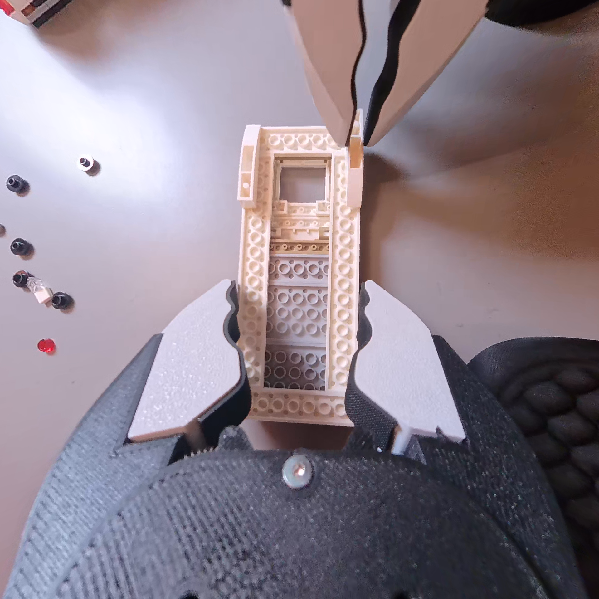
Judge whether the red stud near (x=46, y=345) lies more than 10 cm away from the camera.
yes

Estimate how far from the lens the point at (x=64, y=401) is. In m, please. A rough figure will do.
0.15 m

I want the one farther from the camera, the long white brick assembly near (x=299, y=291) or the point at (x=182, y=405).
the long white brick assembly near (x=299, y=291)

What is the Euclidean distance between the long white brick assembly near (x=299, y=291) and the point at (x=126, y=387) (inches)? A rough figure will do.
4 in

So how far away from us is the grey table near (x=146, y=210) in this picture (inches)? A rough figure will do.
6 in

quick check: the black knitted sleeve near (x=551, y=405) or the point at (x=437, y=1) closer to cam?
the point at (x=437, y=1)

